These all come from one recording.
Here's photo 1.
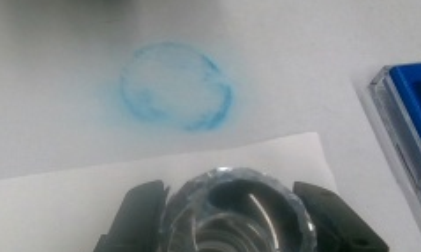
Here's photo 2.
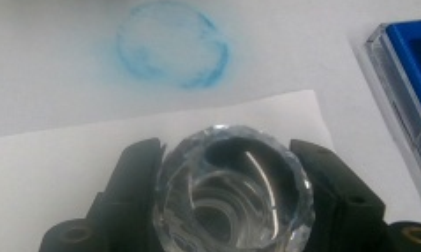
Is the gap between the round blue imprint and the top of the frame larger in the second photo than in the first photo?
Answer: No
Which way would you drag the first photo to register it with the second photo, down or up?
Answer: Up
